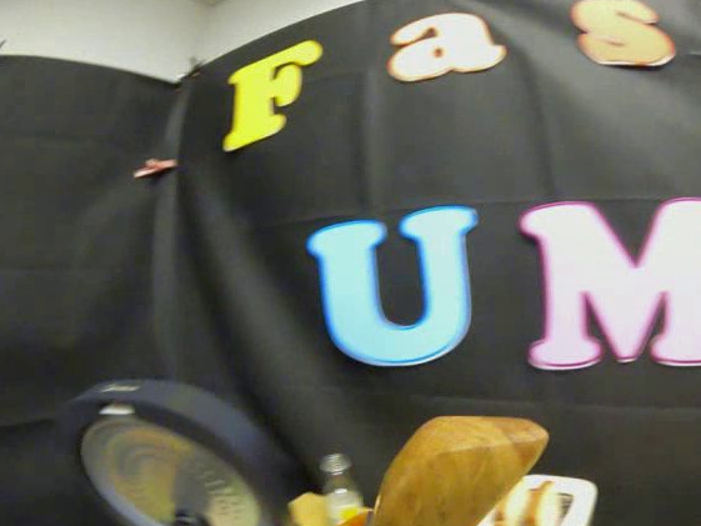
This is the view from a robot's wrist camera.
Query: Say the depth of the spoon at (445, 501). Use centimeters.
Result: 7.4 cm.
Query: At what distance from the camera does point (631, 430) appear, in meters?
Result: I'd estimate 0.471 m.
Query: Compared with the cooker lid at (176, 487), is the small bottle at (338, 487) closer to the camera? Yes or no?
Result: No
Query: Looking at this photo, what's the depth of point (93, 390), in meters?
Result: Depth: 0.274 m.
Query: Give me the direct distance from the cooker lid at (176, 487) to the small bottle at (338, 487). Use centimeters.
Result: About 33.4 cm apart.
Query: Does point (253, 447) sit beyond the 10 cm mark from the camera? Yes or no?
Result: Yes
